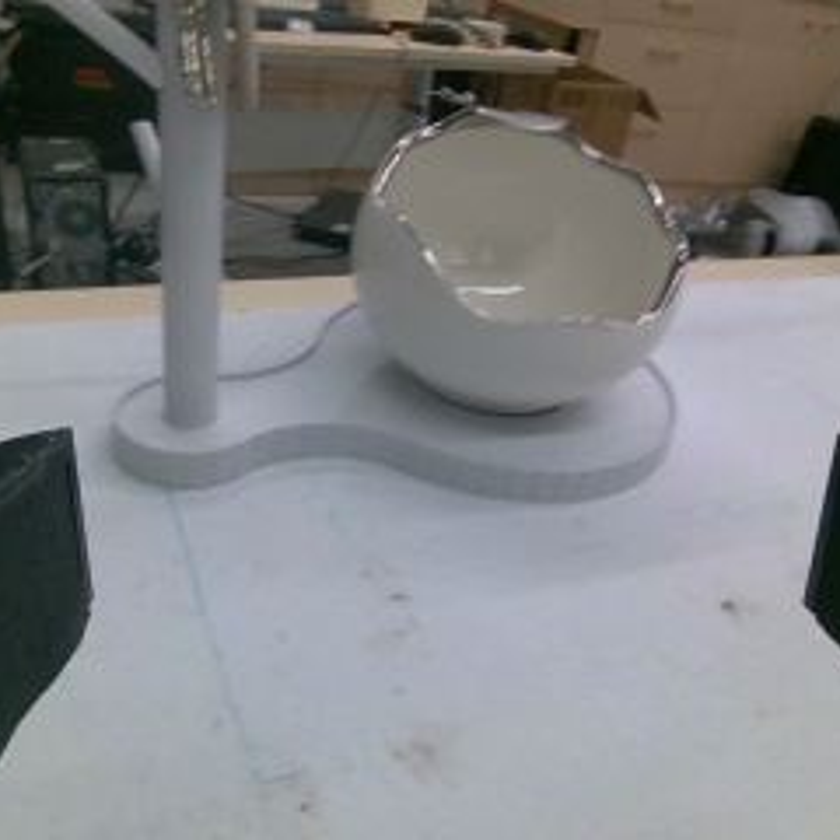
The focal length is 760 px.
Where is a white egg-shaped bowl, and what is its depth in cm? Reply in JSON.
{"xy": [516, 250], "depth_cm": 36.4}
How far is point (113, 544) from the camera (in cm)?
25.0
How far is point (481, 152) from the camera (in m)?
0.332
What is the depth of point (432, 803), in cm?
18.9
